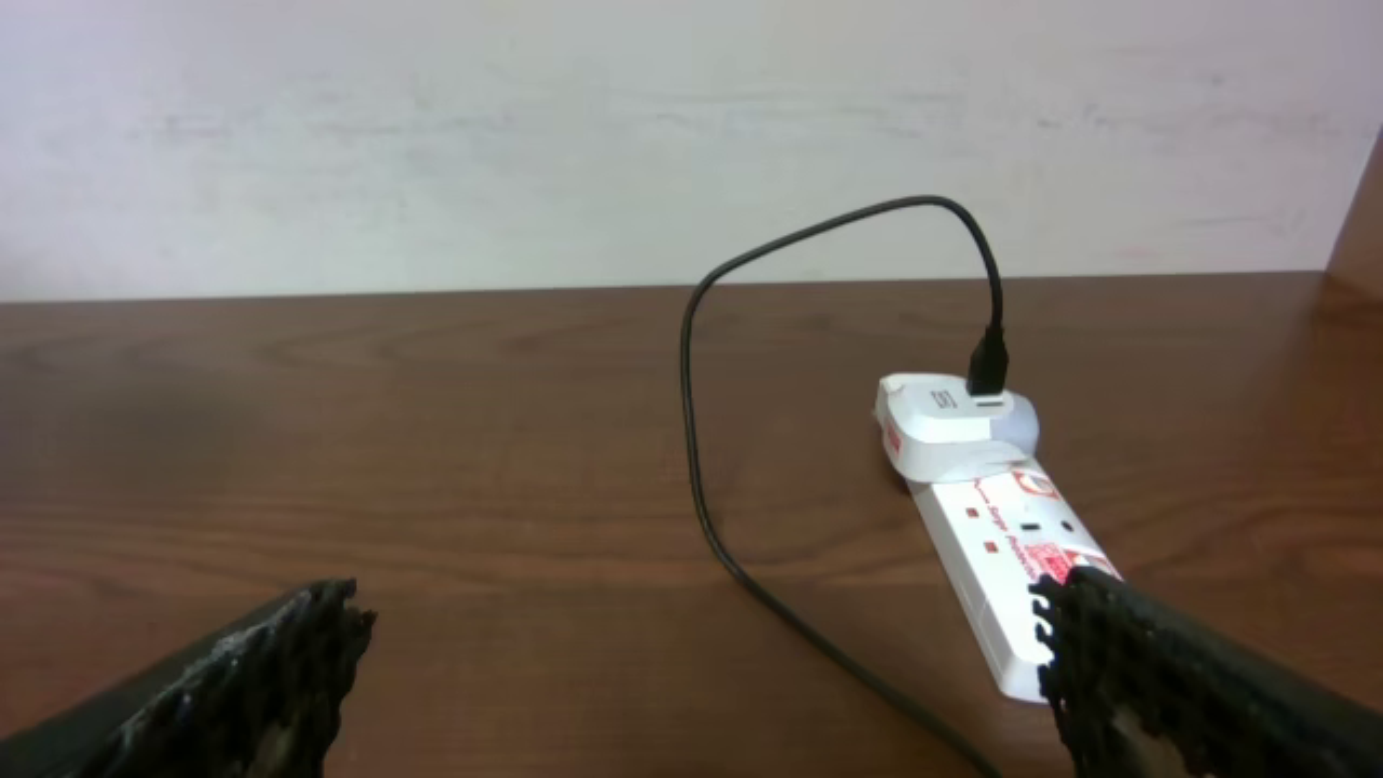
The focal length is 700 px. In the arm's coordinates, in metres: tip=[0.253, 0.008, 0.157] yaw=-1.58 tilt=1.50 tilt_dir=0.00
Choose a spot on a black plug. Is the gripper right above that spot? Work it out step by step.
Black plug: pixel (986, 377)
Spot straight below the gripper: below the image
Gap right in the image ≈ 0.140 m
Gap up in the image ≈ 0.234 m
Image right, in the arm's axes = (cos(yaw), sin(yaw)) = (cos(-1.58), sin(-1.58)) = (-0.009, -1.000)
Image up, in the arm's axes = (-sin(yaw), cos(yaw)) = (1.000, -0.009)
Move = gap right · image right + gap up · image up = 0.140 · (-0.009, -1.000) + 0.234 · (1.000, -0.009) = (0.233, -0.142) m
Target = tip + move = (0.253, 0.008) + (0.233, -0.142) = (0.486, -0.134) m
Length of the move = √(0.233² + (-0.142)²) = 0.273 m
Lined up (within 0.02 m)? 0.273 ≥ 0.02, so no
